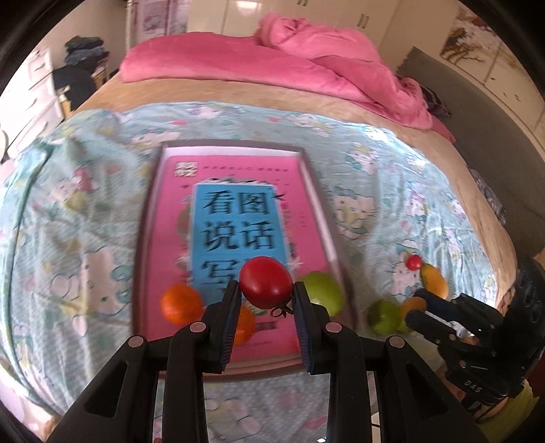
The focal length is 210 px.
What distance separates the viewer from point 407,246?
32.6cm

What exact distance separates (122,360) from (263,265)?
86 mm

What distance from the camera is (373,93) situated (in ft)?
1.888

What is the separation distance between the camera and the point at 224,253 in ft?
0.766

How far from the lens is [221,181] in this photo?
289 millimetres

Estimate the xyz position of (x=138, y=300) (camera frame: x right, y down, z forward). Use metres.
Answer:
(-0.127, 0.065, 0.169)

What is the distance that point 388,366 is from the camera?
5.6 cm

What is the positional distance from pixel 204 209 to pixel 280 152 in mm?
160

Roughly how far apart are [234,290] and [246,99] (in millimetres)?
507

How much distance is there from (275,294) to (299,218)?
0.187 m

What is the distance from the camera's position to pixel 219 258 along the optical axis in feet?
0.753

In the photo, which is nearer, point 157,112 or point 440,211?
point 157,112

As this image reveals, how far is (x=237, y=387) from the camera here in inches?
6.60

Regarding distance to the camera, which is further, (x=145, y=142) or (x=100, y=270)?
(x=145, y=142)

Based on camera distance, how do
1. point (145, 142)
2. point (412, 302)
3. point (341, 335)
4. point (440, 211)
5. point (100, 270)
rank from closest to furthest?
point (341, 335) < point (412, 302) < point (100, 270) < point (145, 142) < point (440, 211)

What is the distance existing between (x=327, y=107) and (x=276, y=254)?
1.754 feet

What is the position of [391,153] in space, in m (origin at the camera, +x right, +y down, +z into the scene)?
(0.352, -0.227, 0.496)

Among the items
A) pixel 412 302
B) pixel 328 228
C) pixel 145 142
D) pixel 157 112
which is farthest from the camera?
pixel 157 112

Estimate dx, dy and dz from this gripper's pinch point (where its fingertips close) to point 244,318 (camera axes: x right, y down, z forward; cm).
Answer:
(-2.1, 4.0, 4.3)

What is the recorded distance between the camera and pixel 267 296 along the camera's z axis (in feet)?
0.357

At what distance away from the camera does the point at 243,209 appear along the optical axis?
0.271m

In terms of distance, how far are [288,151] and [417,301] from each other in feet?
0.932

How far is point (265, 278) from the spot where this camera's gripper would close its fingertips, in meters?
0.023

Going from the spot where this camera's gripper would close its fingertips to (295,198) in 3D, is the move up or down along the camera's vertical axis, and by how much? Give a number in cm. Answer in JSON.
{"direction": "up", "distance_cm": 8.6}

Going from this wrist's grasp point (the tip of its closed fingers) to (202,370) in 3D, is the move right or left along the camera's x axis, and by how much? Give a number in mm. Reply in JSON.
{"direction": "left", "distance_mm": 25}

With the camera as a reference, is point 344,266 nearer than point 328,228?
Yes

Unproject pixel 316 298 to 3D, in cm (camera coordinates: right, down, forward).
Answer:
(4.6, 6.3, 19.4)
